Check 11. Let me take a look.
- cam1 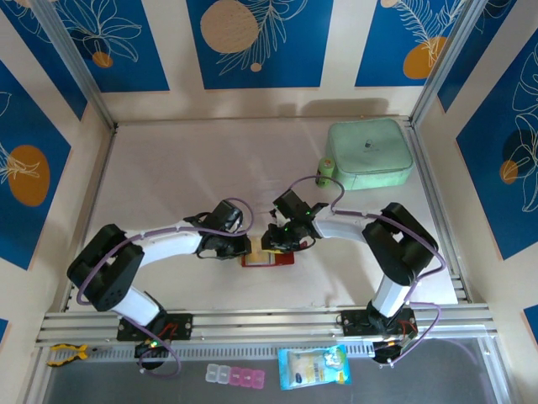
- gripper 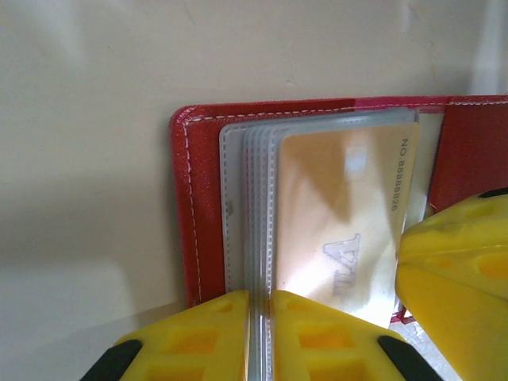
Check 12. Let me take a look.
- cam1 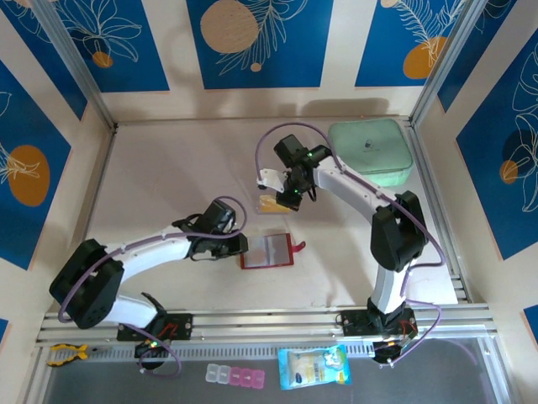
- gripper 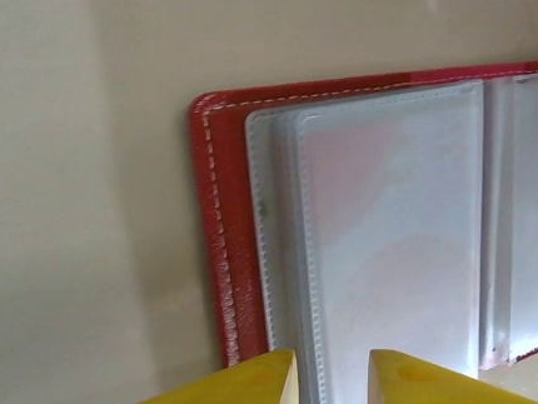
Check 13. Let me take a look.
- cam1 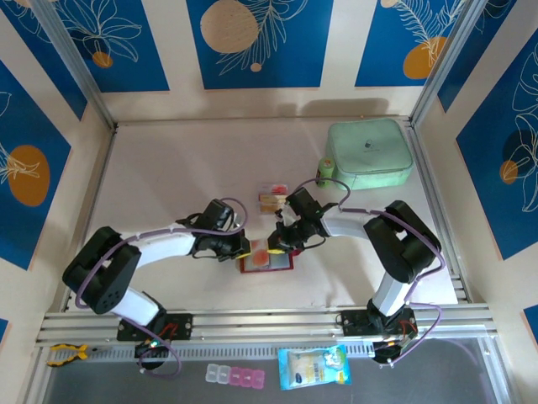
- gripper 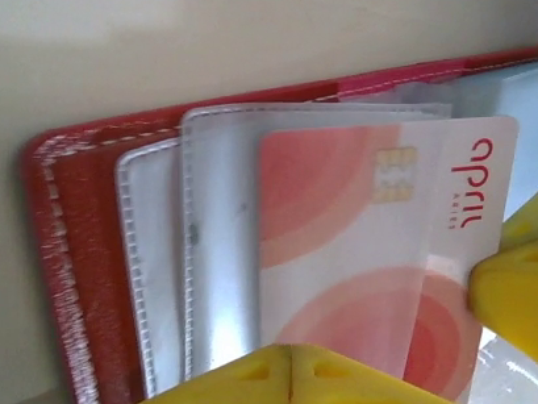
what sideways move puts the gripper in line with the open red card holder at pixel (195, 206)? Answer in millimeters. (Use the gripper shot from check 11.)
left: 16 mm
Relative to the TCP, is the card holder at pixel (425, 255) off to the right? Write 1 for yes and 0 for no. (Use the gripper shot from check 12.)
1
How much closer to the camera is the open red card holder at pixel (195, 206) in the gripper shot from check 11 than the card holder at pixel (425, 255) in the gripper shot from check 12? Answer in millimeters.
52 mm
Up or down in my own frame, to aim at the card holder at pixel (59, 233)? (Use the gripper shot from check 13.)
up
